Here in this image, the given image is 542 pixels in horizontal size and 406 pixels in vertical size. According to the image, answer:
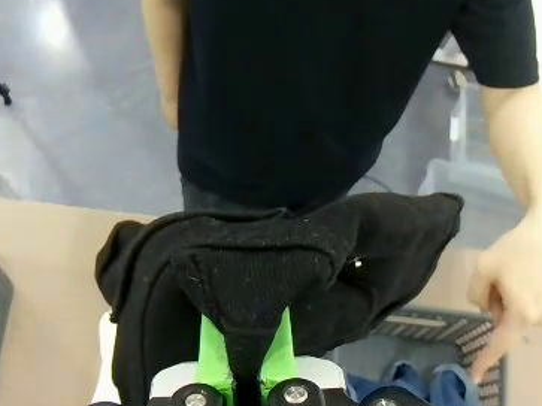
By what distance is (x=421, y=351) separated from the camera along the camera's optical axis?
0.732 m

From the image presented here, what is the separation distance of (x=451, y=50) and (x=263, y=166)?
5.175ft

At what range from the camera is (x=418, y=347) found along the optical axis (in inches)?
28.90

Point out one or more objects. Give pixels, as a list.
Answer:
- black garment (290, 248)

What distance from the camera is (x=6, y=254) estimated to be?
73.4 centimetres

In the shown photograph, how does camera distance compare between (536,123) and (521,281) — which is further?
(536,123)

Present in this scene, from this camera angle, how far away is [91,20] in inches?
80.61

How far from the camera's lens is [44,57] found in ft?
6.367

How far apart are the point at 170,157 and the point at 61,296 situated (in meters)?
1.134

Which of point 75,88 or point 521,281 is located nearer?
point 521,281

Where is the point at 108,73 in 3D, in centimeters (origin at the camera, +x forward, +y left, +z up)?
(193.5, 60.9, 48.1)

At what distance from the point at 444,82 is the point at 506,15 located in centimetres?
164.1

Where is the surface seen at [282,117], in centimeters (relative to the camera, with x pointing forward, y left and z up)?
(72.2, -1.6, 11.5)

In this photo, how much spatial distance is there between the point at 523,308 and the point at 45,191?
1.591m

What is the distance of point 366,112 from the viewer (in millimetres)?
708

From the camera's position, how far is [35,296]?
71.4 centimetres

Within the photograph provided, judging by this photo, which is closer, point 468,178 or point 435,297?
point 435,297

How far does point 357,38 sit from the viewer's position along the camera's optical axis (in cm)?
59.1
